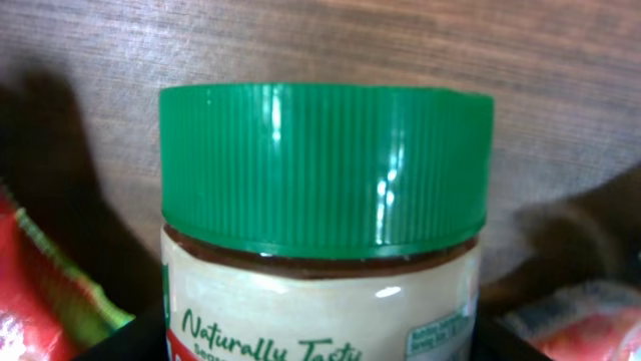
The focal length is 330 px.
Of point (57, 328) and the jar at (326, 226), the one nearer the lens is the jar at (326, 226).
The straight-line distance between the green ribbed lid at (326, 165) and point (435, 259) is 1 inch.
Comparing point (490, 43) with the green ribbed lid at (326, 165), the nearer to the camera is the green ribbed lid at (326, 165).
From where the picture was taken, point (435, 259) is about 2 inches away.
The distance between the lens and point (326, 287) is 2 inches.
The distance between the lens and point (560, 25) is 4 inches.
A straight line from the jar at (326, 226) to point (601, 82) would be 4 inches long.
